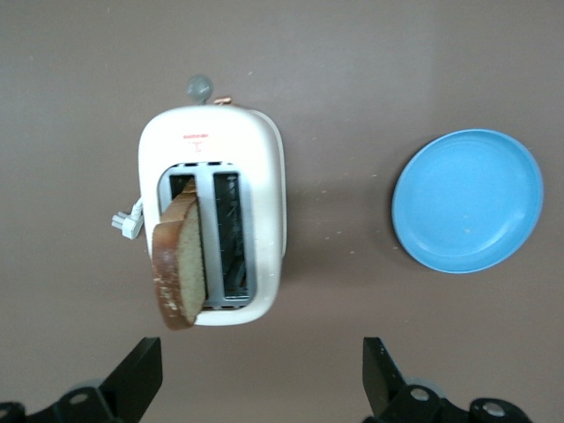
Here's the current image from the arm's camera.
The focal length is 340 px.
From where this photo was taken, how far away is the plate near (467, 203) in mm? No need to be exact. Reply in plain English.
Around 471 mm.
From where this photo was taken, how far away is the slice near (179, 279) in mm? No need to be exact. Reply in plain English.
Around 263 mm.
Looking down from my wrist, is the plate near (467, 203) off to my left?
no
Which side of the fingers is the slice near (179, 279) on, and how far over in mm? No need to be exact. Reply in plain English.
Roughly 71 mm to the left.
